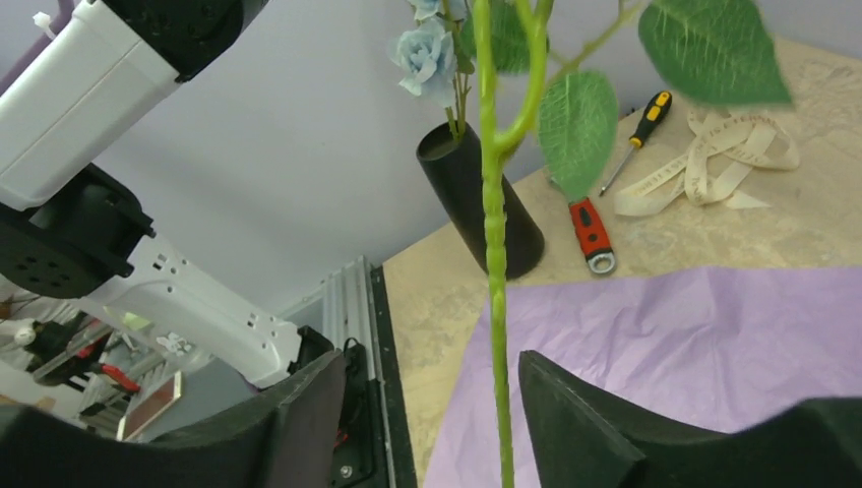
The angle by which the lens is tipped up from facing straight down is 53°.
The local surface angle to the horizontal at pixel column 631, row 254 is 0°.
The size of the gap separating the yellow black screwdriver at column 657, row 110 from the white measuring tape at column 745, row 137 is 0.040 m.
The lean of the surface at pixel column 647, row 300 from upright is 84°.
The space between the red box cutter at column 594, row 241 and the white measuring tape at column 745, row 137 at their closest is 0.022 m.
